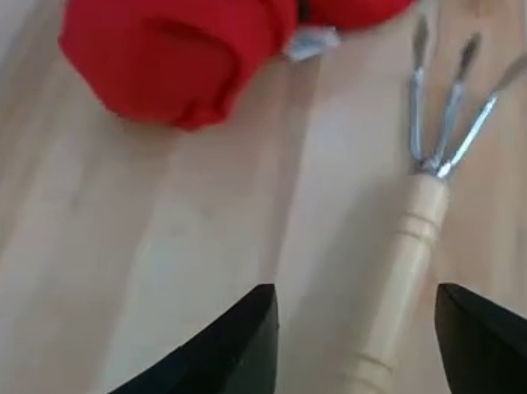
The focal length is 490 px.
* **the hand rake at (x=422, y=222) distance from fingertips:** 0.060 m
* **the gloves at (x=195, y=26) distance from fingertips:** 0.095 m
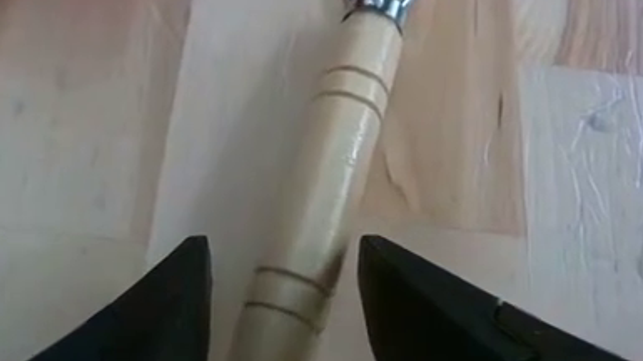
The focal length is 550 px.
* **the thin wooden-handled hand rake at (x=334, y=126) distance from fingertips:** 0.031 m
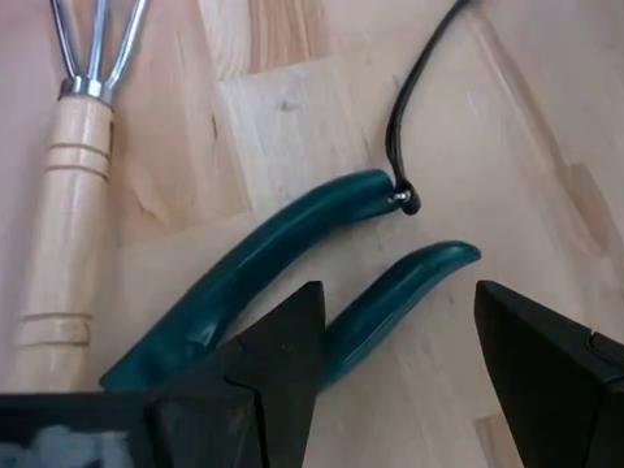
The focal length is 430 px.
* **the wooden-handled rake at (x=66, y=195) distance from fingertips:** 0.102 m
